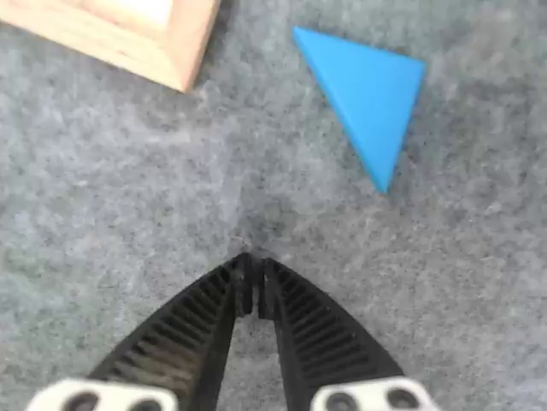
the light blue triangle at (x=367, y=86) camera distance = 10 cm
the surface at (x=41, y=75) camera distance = 10 cm
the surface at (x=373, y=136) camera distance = 10 cm
